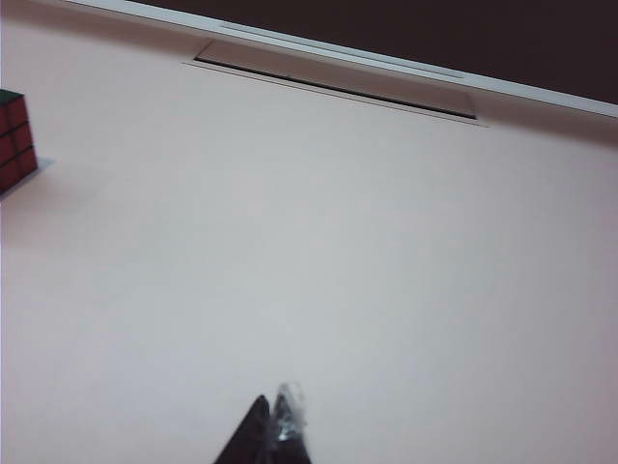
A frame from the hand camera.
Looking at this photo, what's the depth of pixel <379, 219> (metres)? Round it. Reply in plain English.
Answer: The distance from the camera to pixel <379, 219> comes out to 0.36 m.
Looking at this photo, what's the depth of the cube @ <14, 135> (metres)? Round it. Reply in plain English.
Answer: The distance from the camera to the cube @ <14, 135> comes out to 0.30 m.
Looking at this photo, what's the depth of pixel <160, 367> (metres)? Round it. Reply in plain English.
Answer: The distance from the camera to pixel <160, 367> comes out to 0.22 m.
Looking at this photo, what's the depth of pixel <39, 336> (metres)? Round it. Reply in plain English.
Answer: The distance from the camera to pixel <39, 336> comes out to 0.22 m.
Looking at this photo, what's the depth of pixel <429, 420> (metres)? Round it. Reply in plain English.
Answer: The distance from the camera to pixel <429, 420> comes out to 0.22 m.
